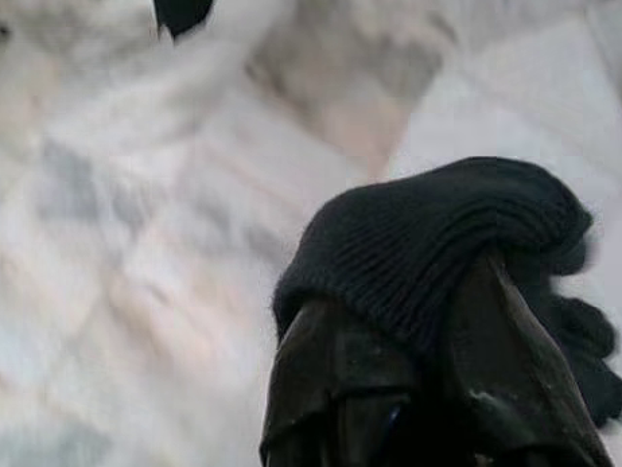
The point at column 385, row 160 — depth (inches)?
33

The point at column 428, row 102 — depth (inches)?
34

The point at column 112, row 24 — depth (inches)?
41

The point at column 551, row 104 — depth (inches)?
32

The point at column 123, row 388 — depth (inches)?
30

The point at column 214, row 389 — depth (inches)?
29

